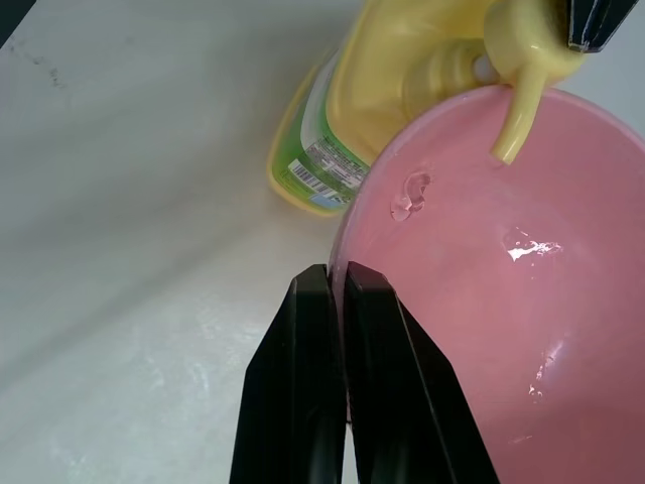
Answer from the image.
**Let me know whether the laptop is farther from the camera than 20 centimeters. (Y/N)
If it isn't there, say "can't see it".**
can't see it

**the spot at pixel <538, 102> vs the spot at pixel <165, 268>, which is further away**
The spot at pixel <165, 268>

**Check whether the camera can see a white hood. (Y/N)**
N

**Please report the distance between the lens and the spot at pixel <560, 436>. Use centimeters. Round it.**
~14 centimeters

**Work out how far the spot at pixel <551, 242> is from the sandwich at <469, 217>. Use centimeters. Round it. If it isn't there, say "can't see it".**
can't see it

**Check whether the camera can see a yellow spout. (Y/N)**
Y

